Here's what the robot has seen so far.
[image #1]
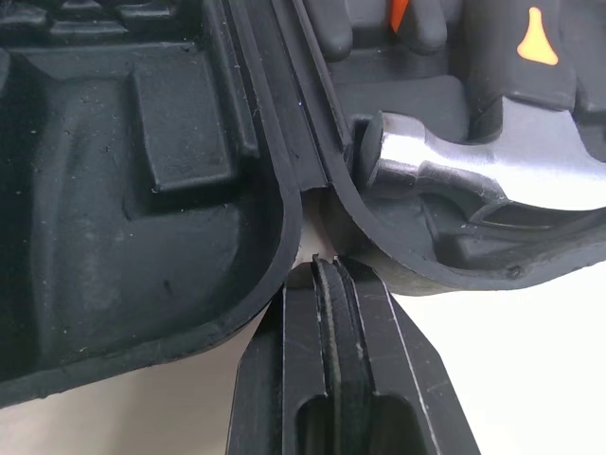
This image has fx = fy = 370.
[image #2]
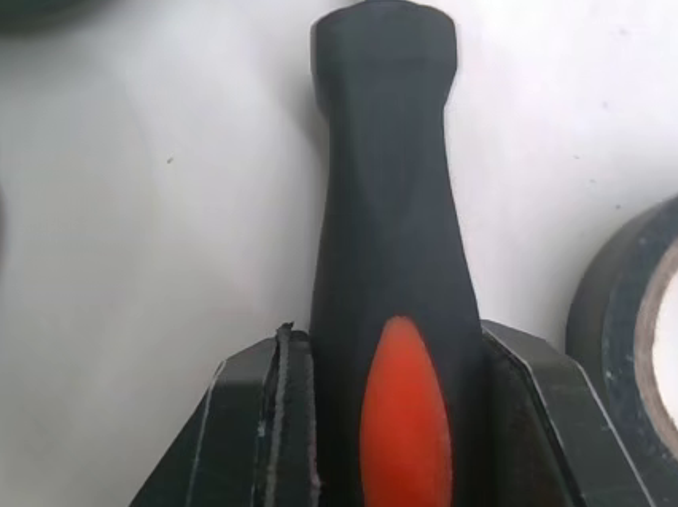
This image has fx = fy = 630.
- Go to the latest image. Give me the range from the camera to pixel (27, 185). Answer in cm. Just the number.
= 10.1
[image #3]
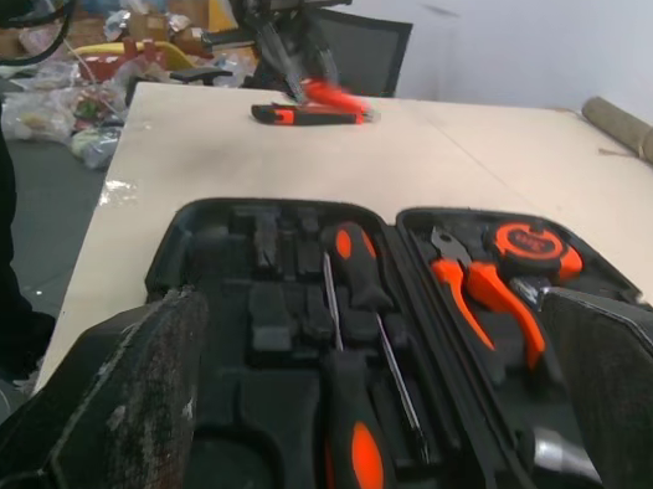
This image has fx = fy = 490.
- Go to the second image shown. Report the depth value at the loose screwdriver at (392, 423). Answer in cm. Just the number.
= 7.7
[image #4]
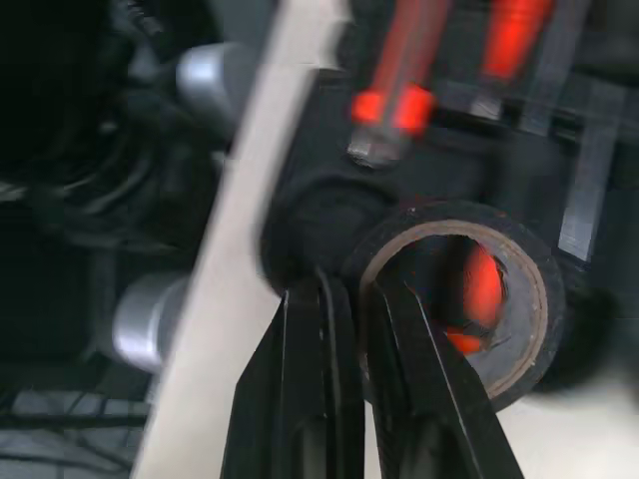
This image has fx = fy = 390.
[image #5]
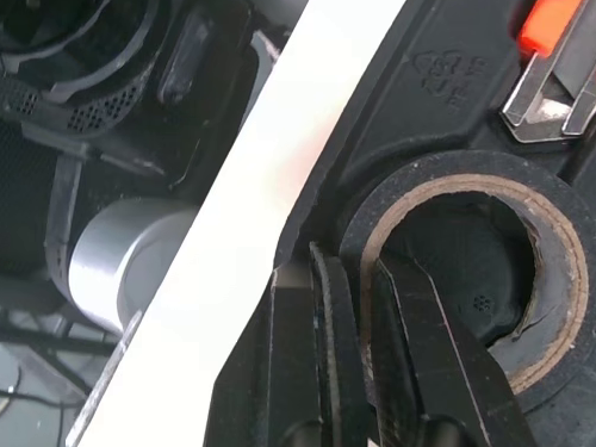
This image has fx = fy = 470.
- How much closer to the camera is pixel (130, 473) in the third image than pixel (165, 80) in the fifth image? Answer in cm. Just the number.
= 16.8
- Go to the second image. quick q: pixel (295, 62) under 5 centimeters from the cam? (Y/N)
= N
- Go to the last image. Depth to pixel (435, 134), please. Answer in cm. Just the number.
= 10.3
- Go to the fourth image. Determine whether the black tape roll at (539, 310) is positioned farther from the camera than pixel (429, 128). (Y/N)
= N
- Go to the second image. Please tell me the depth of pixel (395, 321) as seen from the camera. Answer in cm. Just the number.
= 8.0
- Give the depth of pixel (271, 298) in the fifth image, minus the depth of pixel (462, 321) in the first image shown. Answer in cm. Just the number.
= -3.1
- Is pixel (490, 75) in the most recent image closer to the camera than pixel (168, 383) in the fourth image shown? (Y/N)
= Y
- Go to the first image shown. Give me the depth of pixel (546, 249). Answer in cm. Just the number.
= 9.7
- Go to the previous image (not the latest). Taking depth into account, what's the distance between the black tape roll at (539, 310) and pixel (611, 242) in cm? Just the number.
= 7.8
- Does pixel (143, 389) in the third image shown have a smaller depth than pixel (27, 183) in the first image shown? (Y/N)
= Y
